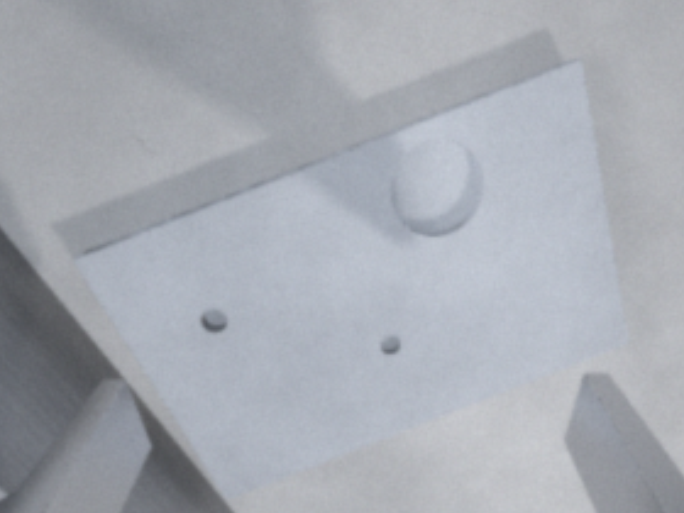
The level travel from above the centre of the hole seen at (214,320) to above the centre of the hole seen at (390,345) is 0.059 m.
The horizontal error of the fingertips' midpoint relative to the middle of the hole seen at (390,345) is 0.018 m.
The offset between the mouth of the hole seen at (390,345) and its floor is 0.004 m.
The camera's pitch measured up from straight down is 16°.
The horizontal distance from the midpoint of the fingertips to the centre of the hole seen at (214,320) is 0.042 m.
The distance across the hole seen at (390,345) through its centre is 0.007 m.
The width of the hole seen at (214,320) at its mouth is 0.008 m.
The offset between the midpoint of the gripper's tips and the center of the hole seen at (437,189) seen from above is 0.058 m.
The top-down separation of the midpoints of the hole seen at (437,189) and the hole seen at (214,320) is 0.082 m.
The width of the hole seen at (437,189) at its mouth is 0.030 m.
